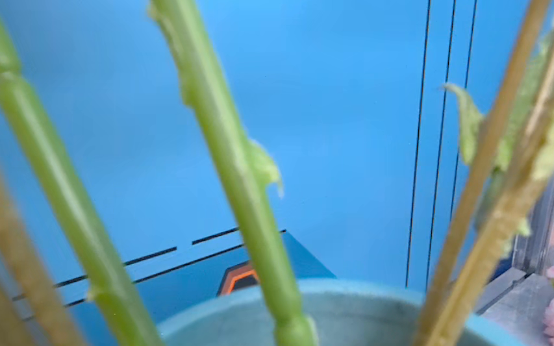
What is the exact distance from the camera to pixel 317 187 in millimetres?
315

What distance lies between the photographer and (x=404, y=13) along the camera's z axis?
0.337m

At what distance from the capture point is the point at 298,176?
302 millimetres

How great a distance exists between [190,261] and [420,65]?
237 millimetres

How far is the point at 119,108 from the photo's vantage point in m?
0.224

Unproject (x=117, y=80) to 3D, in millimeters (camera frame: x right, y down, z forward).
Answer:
(-73, -39, 221)

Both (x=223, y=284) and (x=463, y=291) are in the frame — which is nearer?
(x=463, y=291)

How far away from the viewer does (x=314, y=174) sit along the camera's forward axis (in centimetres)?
31.0

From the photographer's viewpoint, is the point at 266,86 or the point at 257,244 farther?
the point at 266,86

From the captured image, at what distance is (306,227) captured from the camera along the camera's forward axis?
315mm

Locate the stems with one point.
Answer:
(231, 169)

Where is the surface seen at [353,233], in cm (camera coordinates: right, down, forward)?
(6.4, 4.7, 35.1)

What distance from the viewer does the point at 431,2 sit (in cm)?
35.4

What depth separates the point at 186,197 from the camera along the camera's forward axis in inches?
9.98

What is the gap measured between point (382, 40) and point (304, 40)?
0.074 meters

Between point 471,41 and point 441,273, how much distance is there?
397 millimetres

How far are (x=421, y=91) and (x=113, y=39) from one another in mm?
248
